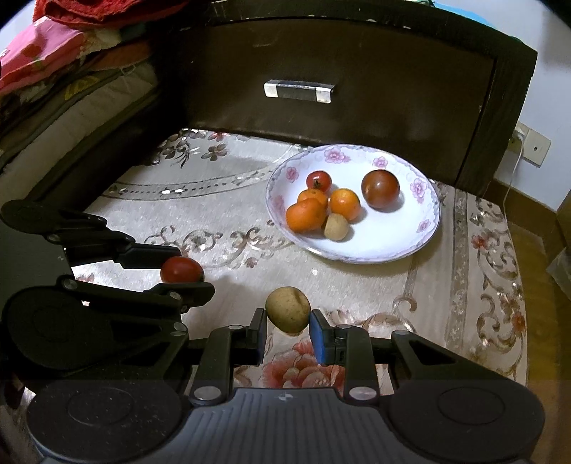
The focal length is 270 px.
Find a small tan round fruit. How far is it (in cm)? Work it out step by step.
Position in the image: (288, 308)
Opposite edges: (272, 292), (306, 326)
Apparent size = sqrt((306 - 272)^2 + (326 - 292)^2) = 48 px
Physical size: about 2.6 cm
Depth = focal length * physical size / apparent size = 270 * 2.6 / 48 = 14.6 cm
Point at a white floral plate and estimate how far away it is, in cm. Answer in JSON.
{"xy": [379, 236], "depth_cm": 24.9}
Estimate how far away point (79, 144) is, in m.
0.283
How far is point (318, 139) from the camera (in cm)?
34.3
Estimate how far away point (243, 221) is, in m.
0.283
